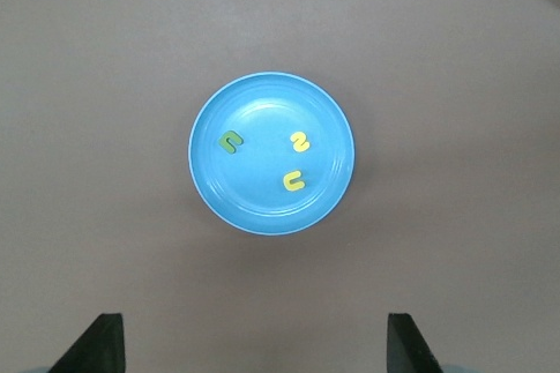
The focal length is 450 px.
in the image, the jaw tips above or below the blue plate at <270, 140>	Below.
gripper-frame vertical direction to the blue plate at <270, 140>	Up.
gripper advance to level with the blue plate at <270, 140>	0.390 m.
